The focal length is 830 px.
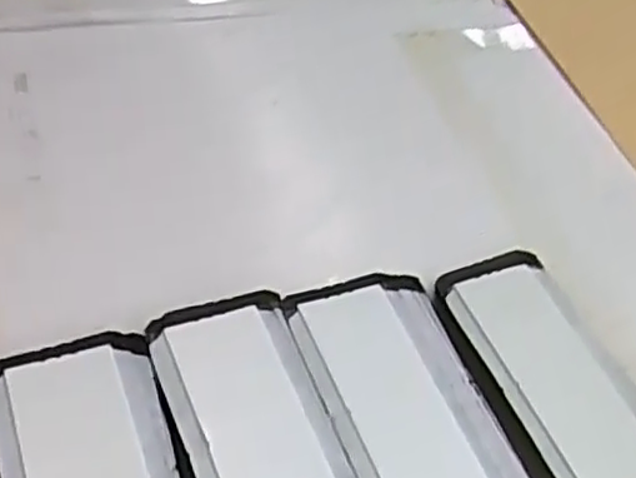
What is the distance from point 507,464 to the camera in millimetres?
419

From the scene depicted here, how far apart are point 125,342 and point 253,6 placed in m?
0.325

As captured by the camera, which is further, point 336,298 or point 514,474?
point 336,298

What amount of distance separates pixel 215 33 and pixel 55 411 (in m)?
0.335

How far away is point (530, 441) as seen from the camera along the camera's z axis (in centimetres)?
43.0

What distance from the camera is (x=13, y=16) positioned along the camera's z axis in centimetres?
63.5

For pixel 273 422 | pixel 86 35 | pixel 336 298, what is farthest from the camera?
pixel 86 35

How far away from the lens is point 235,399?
1.376ft

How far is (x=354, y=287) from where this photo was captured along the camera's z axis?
48.3 cm

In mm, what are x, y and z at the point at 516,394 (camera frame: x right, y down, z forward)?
(107, 84, 441)

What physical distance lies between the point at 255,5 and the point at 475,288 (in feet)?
1.005

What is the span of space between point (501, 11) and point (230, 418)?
450mm

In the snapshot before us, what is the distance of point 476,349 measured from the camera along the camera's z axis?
0.466 meters

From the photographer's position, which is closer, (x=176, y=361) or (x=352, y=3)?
(x=176, y=361)

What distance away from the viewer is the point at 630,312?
49.0 centimetres

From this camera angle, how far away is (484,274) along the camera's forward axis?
50.0 centimetres

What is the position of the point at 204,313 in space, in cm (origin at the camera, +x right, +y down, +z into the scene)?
(-6.2, 4.1, 45.9)

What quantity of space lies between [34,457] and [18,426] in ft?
0.061

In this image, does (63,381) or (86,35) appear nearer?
(63,381)

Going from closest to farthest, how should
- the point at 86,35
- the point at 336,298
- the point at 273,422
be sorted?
the point at 273,422
the point at 336,298
the point at 86,35

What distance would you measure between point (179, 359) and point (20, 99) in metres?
0.227

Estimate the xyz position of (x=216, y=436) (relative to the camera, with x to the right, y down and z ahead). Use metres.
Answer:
(-0.049, 0.097, 0.408)

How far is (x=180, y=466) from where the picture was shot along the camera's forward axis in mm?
400
